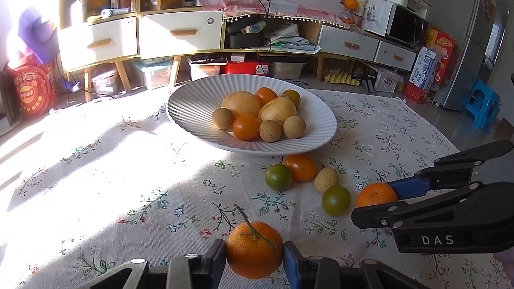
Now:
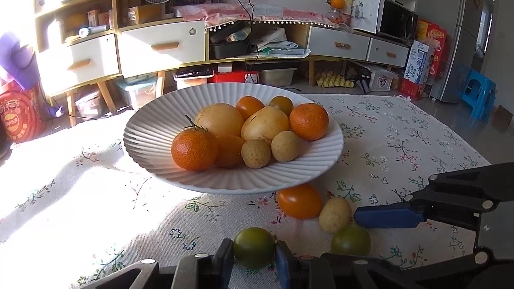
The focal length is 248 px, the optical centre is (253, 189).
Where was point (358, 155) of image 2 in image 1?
[350, 142]
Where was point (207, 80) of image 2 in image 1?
[220, 67]
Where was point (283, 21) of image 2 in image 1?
[297, 18]
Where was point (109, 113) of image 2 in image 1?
[124, 91]
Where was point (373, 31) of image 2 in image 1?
[383, 34]
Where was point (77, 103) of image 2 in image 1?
[94, 80]
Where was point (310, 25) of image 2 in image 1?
[322, 24]
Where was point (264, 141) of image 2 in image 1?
[277, 122]
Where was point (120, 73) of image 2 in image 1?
[138, 55]
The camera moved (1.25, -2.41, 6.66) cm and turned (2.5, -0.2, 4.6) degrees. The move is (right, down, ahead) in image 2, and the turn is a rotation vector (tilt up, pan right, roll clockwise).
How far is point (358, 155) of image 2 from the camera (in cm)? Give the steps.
Match in image 1: (350, 142)
Lens distortion: too large to triangulate
Depth by eye ≈ 26.2 cm
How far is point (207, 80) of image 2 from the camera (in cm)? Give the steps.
Match in image 1: (220, 67)
Lens distortion: too large to triangulate
Depth by eye ≈ 109.0 cm
